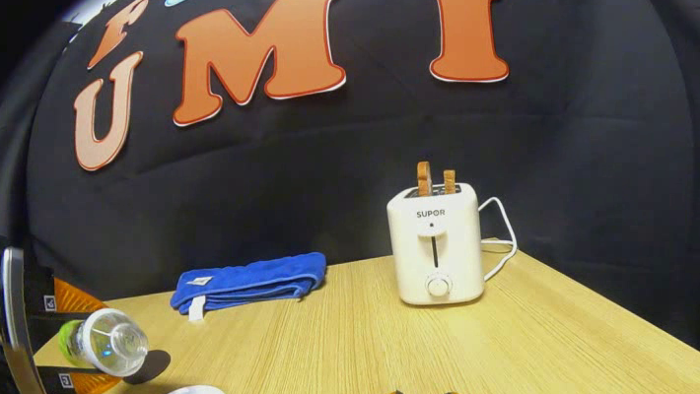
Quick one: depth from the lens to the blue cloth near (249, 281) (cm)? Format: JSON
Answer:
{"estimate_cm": 61.9}
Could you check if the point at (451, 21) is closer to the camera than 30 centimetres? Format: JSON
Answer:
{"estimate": false}
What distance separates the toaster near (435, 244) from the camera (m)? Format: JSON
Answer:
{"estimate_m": 0.402}
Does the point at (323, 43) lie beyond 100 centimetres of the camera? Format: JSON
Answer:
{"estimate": false}
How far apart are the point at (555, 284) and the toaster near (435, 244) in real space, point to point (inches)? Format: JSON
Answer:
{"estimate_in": 8.4}
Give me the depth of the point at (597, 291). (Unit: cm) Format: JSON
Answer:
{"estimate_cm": 56.2}
